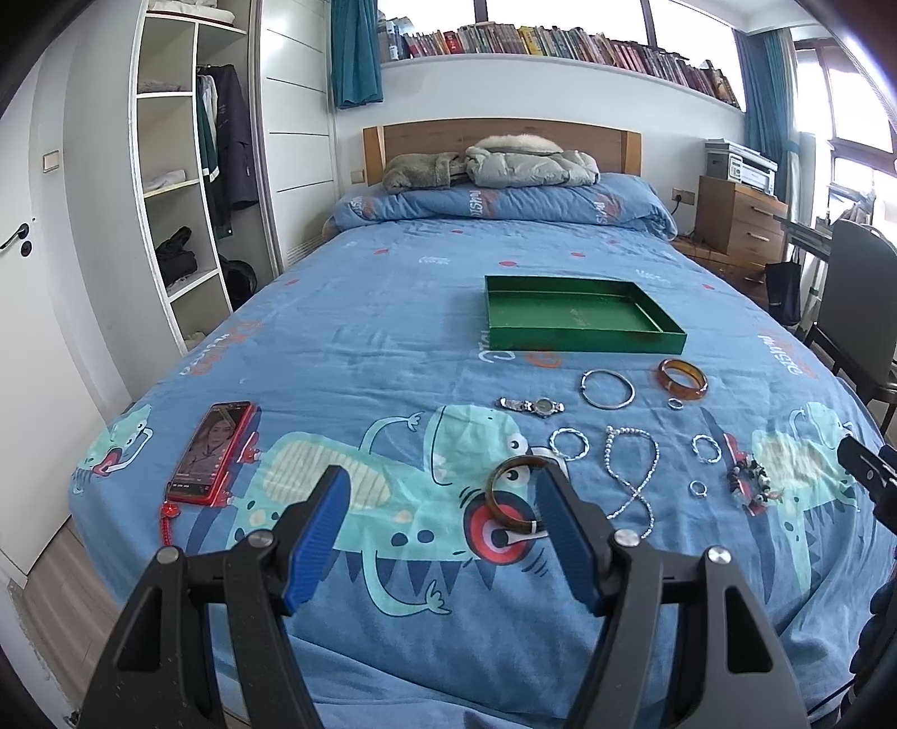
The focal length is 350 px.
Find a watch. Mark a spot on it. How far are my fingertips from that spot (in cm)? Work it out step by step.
Where the fingertips would meet: at (443, 467), depth: about 13.1 cm
Watch: at (543, 406), depth: about 36.2 cm
Ahead = object depth - fingertip depth = 36.2 - 13.1 = 23.1 cm
Right of the fingertips: about 10.8 cm
Down from the fingertips: about -0.4 cm
Distance = sqrt(ahead^2 + right^2 + down^2) = sqrt(23.1^2 + 10.8^2 + (-0.4)^2) = 25.5 cm
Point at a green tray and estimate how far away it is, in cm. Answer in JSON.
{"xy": [533, 312], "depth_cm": 54.4}
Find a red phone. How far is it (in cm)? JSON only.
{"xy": [203, 474], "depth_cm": 30.8}
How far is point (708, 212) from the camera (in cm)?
140.6
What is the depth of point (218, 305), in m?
1.164
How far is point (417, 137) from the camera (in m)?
1.556
